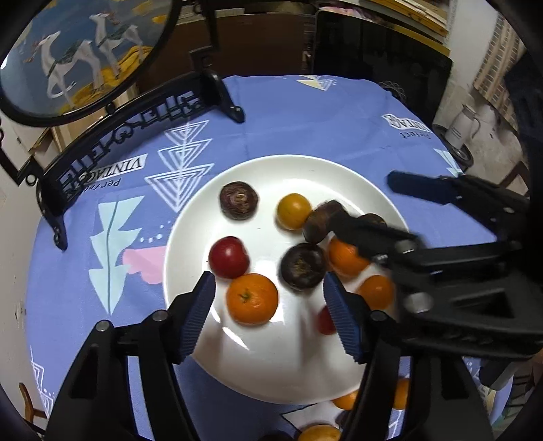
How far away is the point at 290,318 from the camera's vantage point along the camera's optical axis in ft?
0.586

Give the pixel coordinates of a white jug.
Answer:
[463,124]

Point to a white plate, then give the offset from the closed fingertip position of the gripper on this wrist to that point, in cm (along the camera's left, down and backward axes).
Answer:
[292, 370], offset (-2.1, 9.6, -2.1)

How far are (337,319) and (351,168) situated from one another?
0.782ft

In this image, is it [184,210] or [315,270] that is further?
[184,210]

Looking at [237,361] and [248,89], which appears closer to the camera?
[237,361]

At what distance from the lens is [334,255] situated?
0.179 m

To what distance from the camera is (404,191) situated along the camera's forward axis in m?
0.136

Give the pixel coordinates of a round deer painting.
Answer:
(81,51)

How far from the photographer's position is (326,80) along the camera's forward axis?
16.71 inches

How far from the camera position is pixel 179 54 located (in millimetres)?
655

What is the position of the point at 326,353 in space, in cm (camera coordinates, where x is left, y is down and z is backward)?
(-5.3, 12.2, -16.1)

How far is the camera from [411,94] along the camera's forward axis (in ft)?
3.401

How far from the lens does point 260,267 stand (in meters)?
0.201

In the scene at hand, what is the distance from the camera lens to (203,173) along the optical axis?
0.270 meters

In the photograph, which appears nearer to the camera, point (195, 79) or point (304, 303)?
point (304, 303)

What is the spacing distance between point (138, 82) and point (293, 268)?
3.615ft

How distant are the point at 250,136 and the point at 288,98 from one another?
146 millimetres

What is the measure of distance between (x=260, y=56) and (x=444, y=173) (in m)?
0.919

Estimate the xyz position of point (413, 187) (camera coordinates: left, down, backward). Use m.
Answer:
(-0.109, -0.027, -0.128)
